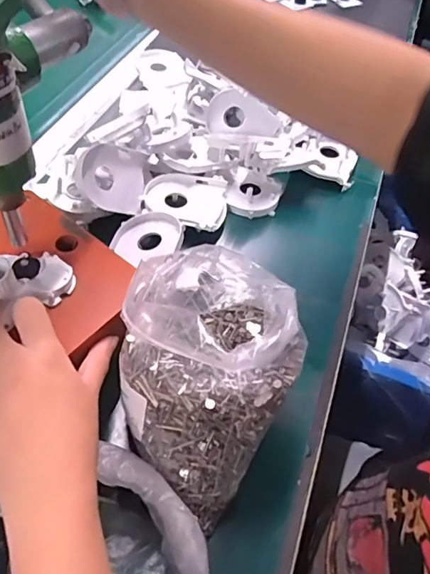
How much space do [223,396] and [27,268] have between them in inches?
6.83

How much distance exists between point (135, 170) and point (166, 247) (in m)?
0.096

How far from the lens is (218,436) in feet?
0.995

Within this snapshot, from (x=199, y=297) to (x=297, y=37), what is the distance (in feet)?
0.628

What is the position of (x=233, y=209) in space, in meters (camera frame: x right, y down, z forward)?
(0.019, -0.083, 0.514)

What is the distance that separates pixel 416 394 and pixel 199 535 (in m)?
0.385

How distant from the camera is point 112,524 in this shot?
13.16 inches

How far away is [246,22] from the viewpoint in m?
0.325

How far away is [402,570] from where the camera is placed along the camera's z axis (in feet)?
0.838

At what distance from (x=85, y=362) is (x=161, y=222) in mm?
176

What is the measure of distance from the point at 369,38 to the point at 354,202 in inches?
9.58

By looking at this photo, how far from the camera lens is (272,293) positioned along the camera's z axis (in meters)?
0.332

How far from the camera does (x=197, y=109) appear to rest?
1.822 ft

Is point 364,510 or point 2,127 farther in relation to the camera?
point 364,510

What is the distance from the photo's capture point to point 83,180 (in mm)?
437

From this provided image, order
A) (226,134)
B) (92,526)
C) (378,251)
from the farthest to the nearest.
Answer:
1. (378,251)
2. (226,134)
3. (92,526)

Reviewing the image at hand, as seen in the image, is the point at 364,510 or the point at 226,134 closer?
the point at 364,510

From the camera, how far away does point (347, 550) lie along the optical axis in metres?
0.312

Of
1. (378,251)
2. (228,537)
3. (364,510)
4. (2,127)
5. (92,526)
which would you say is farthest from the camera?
(378,251)

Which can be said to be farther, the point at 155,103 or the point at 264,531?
the point at 155,103

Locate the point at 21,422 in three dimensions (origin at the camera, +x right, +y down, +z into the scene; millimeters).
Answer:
(-106, 74, 271)

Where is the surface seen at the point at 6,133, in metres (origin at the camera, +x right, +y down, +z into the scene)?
(-0.111, -0.081, 0.249)

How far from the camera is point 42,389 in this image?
281mm
